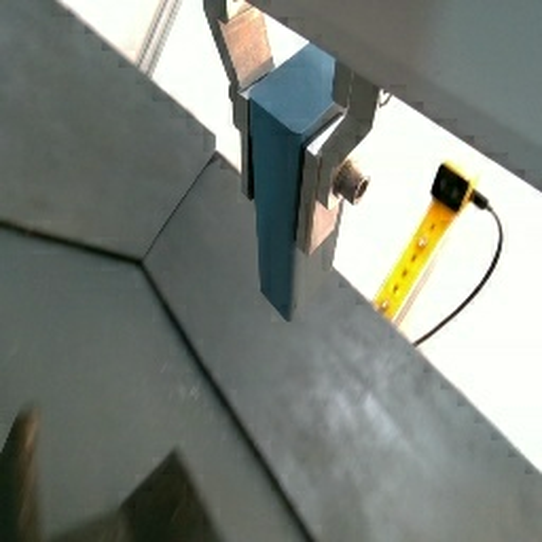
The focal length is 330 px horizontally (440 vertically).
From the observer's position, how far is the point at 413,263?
45.2 cm

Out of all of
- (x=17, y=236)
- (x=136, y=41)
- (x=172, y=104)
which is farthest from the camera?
(x=136, y=41)

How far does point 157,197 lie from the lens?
0.47 meters

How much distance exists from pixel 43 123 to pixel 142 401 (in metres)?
0.25

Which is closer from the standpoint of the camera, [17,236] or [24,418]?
[24,418]

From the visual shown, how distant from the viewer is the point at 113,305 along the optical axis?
350 mm

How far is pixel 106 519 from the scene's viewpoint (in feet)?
0.61

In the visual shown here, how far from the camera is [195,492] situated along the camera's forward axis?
19.8 centimetres

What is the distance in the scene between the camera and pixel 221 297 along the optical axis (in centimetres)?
41.3

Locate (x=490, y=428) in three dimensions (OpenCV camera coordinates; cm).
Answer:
(22.9, 11.9, 33.3)

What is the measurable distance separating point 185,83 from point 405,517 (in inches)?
31.10

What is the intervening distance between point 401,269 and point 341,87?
411 millimetres

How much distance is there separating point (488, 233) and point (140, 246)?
0.48 meters

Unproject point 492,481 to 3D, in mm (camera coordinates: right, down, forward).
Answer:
(212, 146, 306)

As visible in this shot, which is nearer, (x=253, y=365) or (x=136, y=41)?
(x=253, y=365)

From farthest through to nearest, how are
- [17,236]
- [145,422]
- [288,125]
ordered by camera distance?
[17,236] > [145,422] > [288,125]

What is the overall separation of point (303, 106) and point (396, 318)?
0.41 meters

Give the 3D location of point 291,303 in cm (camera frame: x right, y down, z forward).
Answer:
(1.4, 1.2, 17.4)

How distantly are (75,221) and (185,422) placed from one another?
0.22 meters

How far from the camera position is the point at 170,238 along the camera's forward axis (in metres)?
0.47

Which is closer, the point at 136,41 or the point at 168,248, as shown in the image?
the point at 168,248

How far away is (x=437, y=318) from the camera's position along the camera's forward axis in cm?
46.7

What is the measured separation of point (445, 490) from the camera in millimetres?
301
